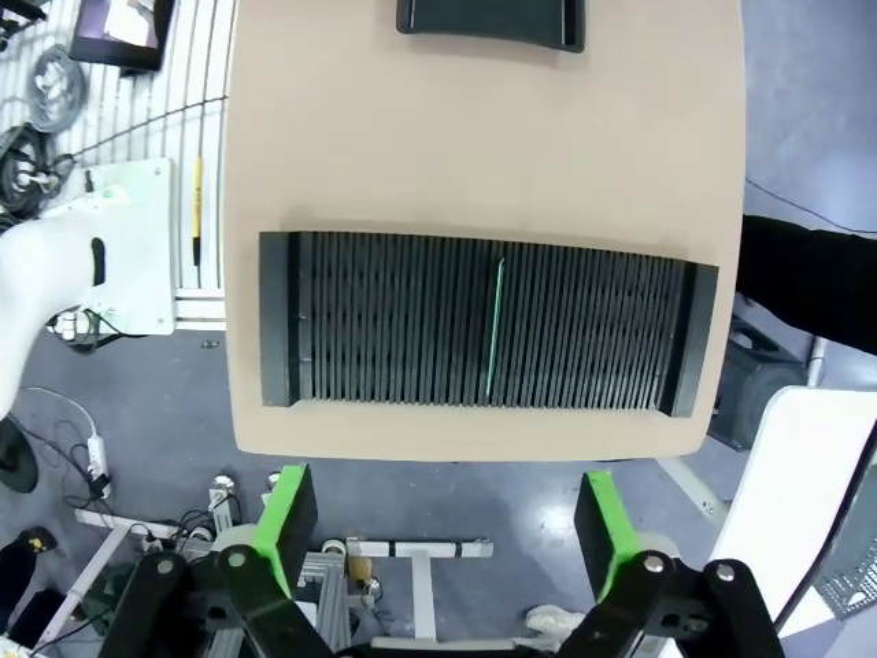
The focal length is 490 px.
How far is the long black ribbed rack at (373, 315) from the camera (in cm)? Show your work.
True size ≈ 17.6 cm
Edges: (484, 404), (488, 240)
Apparent size = sqrt((488 - 484)^2 + (404 - 240)^2) = 164 px
Depth = focal length * true size / apparent size = 490 * 17.6 / 164 = 52.6 cm
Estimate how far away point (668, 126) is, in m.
0.483
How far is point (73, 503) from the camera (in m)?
1.580
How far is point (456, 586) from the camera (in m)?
1.756
